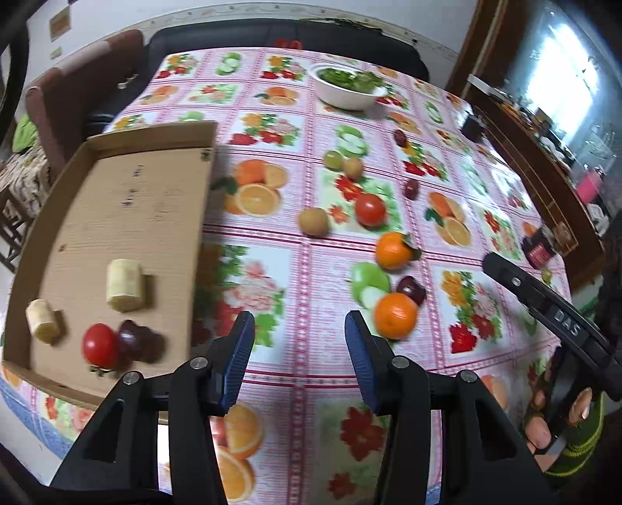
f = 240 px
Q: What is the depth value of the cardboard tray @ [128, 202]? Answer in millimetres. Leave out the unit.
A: 204
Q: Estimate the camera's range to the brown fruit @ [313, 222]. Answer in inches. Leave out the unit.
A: 8.2
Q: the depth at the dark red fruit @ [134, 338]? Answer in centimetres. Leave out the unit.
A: 12.6
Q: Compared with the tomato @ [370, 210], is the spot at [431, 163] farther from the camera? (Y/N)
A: Y
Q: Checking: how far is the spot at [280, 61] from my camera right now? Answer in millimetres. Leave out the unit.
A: 400
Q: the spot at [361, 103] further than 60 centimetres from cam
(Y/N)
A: N
